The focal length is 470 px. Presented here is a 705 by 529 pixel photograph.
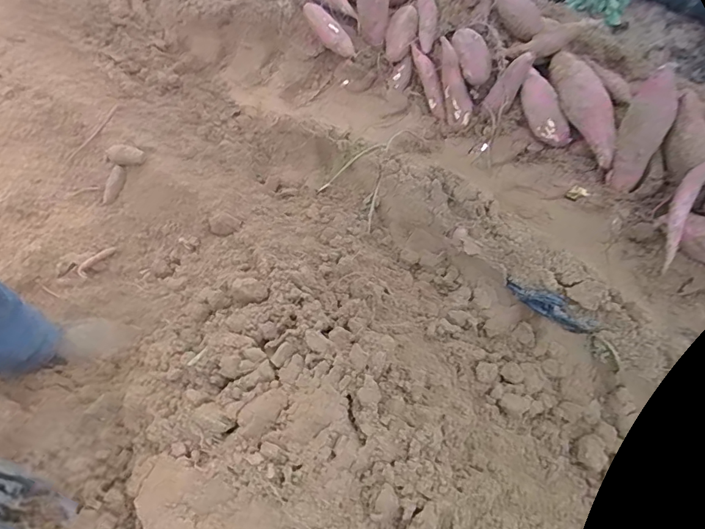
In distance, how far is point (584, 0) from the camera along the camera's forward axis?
1.210 meters

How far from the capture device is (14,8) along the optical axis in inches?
55.57

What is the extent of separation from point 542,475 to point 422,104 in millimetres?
870

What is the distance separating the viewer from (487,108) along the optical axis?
1.091 m

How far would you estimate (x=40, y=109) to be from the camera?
123.9 centimetres

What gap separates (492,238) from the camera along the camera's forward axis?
36.61 inches

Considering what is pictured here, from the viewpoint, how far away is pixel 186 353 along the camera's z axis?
0.723 metres

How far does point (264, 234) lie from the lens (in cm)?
92.2

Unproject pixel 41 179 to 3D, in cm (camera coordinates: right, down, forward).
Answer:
(-75.5, -20.7, 114.7)

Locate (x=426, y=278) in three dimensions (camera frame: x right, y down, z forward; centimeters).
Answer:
(15.3, 2.9, 98.6)

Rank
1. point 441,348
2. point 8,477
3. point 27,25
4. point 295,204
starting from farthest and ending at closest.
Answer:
point 27,25
point 295,204
point 441,348
point 8,477

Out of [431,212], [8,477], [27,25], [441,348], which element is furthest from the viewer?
[27,25]

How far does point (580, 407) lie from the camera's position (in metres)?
0.847

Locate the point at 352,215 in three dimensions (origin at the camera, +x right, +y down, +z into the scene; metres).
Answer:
(-0.001, -0.109, 1.066)

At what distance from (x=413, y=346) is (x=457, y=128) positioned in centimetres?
60.4

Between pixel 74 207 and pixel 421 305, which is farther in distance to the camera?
pixel 74 207

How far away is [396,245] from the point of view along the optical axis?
1.035 metres

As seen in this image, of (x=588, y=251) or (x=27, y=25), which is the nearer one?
(x=588, y=251)

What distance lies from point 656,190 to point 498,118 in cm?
35.6

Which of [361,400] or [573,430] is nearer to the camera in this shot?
[361,400]

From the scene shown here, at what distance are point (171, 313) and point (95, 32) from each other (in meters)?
1.047

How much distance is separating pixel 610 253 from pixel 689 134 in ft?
0.847

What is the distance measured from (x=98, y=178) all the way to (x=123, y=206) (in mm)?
126
